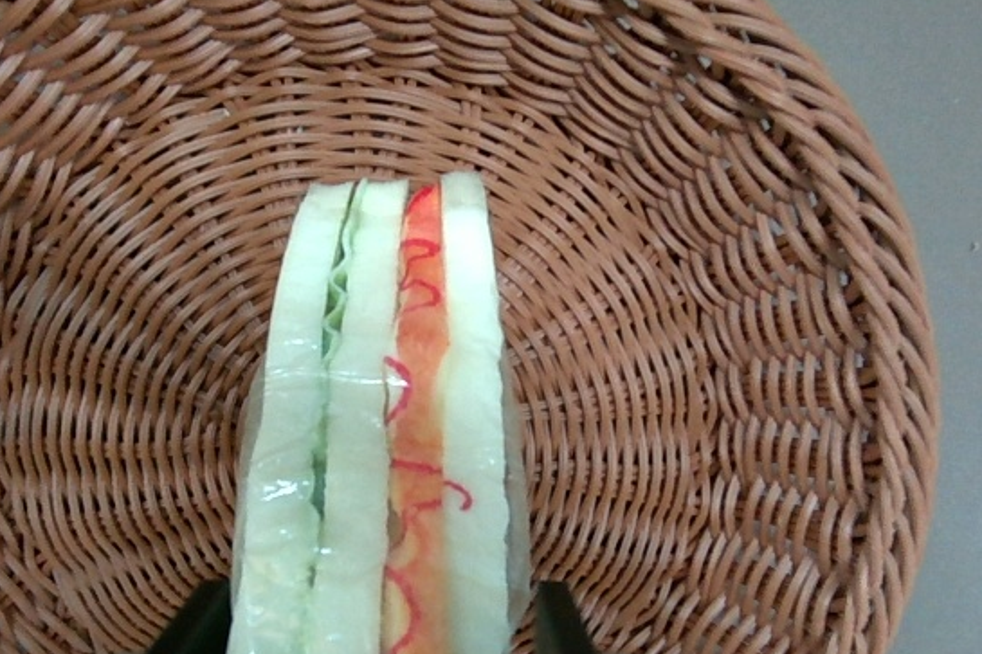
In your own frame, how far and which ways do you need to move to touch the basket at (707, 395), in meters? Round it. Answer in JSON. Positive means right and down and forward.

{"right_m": 0.09, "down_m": -0.04, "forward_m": 0.06}

